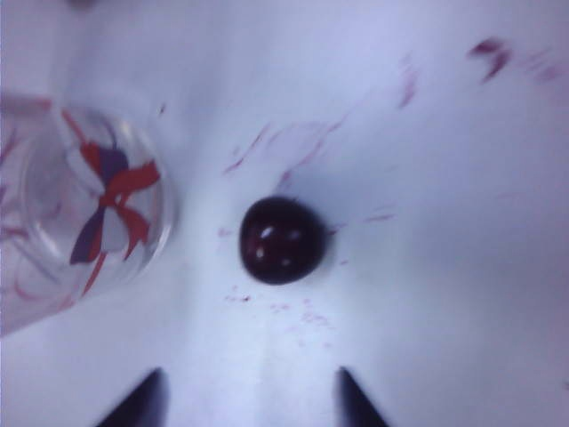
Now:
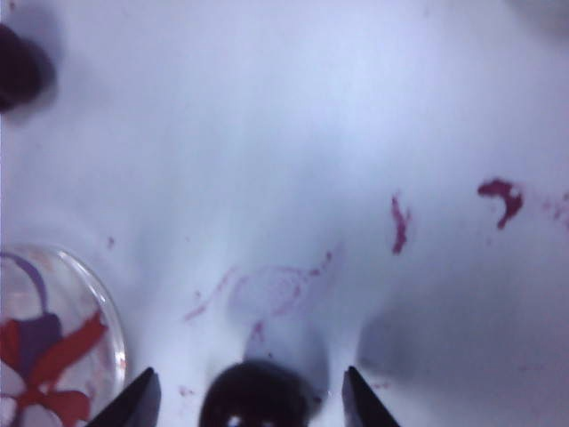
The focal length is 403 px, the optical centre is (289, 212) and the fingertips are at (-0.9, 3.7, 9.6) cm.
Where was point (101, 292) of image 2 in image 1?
[154, 151]
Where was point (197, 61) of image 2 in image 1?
out of view
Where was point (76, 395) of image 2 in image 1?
[139, 217]
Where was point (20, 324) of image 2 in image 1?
[99, 148]
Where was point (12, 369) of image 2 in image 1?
[95, 174]
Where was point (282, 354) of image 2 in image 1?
[304, 197]
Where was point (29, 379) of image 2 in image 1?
[108, 187]
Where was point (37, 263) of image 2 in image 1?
[107, 117]
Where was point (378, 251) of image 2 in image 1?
[388, 106]
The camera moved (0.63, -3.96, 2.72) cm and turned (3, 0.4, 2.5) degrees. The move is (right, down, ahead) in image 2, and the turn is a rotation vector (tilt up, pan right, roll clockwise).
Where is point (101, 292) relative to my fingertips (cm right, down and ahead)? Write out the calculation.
In image 1: (154, 151)
Lens distortion: small
With the camera's turn undone = (154, 151) rotated by (-3, -0.4, -2.5) degrees = (150, 178)
Shift in y = 178 - 292 = -114 px
Pixels from centre = 178 - 212 = -34 px
Depth = (focal length * move down - pixels from centre * move ahead) / shift = (403 * (-3.96) - (-34) * 2.72) / (-114) = (-1595.88 - (-92.48)) / (-114) = -1503.4 / (-114) = 13.2 cm
Right of the camera = (x - centre x) * depth / focal length = (101 - 289) * 13.2 / 403 = -6.2 cm
Down from the camera = (y - centre y) * depth / focal length = (292 - 212) * 13.2 / 403 = 2.6 cm
From the fingertips = (right, down, depth) - fingertips = (-6.2, 2.6, 13.2) - (-0.9, 3.7, 9.6) = (-5.3, -1.1, 3.6) cm
Between the fingers? no
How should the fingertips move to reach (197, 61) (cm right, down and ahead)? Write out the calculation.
In image 1: out of view, so can't triangulate
Depth ~ 11.9 cm
Right of the camera = (x - centre x) * depth / focal length = (197 - 289) * 11.9 / 403 = -2.7 cm
Down from the camera = (y - centre y) * depth / focal length = (61 - 212) * 11.9 / 403 = -4.5 cm
From the fingertips = (right, down, depth) - fingertips = (-2.7, -4.5, 11.9) - (-0.9, 3.7, 9.6) = (-1.8, -8.2, 2.3) cm
Between the fingers? no
